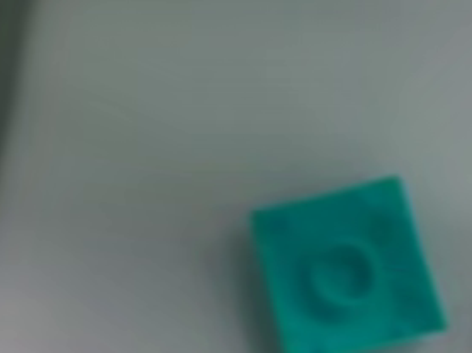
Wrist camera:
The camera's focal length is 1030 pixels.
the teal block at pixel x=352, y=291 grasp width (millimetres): 31
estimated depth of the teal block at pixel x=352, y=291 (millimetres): 204
